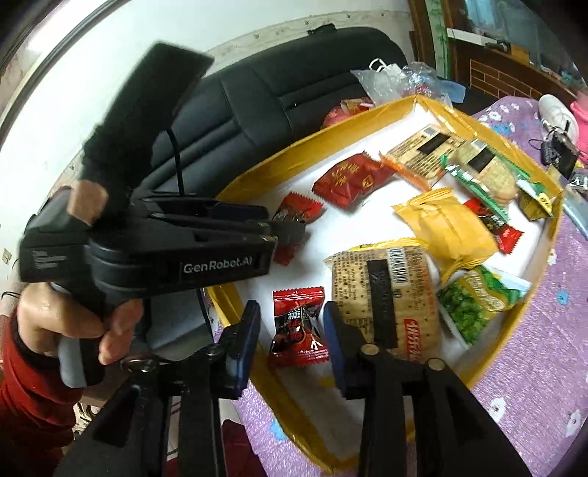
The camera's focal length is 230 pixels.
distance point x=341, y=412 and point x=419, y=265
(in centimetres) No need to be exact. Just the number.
11
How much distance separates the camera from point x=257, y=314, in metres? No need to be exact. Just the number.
0.11
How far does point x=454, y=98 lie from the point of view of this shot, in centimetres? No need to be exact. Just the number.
66
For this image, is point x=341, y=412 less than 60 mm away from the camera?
No.
